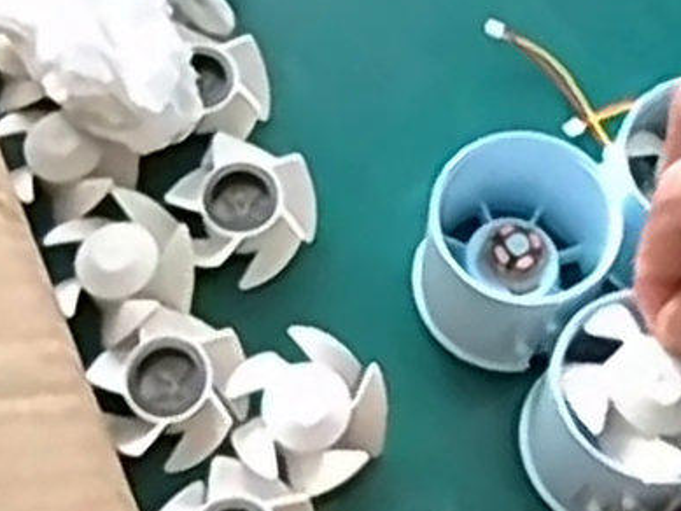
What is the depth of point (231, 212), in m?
0.388
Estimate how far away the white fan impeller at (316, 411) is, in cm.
36.8
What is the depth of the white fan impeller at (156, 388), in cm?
37.0
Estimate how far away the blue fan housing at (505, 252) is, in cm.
37.3
